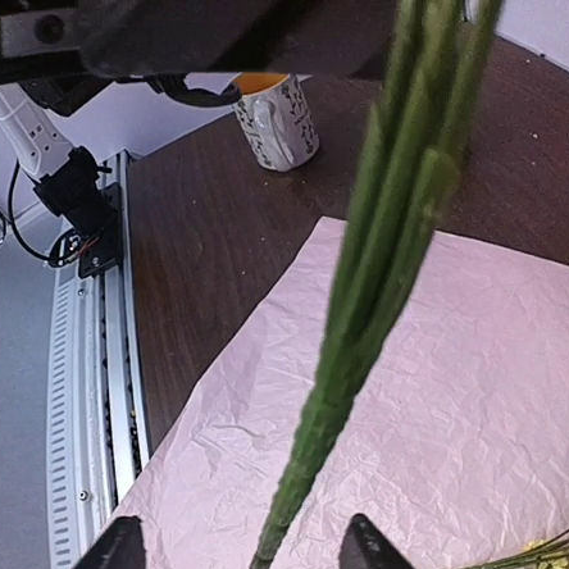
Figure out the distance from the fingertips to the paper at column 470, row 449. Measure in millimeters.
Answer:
250 millimeters
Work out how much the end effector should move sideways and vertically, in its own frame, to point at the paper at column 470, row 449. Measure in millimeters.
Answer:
169 millimeters to the right and 116 millimeters down
